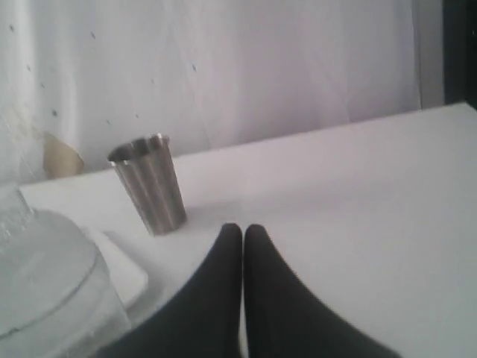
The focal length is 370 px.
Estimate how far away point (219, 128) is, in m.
0.877
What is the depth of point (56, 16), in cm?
81.8
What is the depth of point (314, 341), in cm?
5.8
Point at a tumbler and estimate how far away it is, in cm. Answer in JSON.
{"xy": [148, 195], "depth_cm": 52.7}
